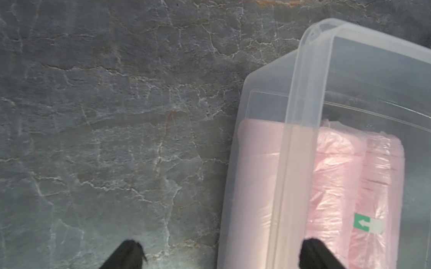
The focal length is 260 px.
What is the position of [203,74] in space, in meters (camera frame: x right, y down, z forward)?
(-0.009, -0.043, 0.190)

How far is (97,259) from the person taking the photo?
0.568ft

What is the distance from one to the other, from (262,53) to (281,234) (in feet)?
0.458

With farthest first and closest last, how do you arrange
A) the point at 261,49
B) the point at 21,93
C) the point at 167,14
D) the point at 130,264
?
the point at 261,49 → the point at 167,14 → the point at 21,93 → the point at 130,264

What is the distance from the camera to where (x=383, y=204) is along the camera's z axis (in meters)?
0.186

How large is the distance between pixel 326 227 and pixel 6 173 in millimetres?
196

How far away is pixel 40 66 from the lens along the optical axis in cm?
15.2

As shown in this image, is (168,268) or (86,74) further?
(168,268)

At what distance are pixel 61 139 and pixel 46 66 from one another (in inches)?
1.67

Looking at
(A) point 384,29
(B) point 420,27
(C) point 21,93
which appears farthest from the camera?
(B) point 420,27

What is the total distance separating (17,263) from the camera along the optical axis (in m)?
0.157

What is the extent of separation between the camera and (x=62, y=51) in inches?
6.10

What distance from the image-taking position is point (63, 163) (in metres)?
0.161

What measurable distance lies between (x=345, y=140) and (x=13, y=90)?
207mm

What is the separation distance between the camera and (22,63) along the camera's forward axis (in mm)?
148

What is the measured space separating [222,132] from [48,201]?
0.120 meters

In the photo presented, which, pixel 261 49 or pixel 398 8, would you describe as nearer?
pixel 261 49

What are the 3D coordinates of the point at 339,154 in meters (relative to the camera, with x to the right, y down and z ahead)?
(0.082, 0.012, 0.172)

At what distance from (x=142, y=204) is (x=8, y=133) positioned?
89 mm

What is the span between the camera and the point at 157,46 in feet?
0.577

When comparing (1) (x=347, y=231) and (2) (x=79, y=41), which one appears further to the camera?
(1) (x=347, y=231)

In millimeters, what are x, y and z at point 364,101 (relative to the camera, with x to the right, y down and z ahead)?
(147, -31, 252)

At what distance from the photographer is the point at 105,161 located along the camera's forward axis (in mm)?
170
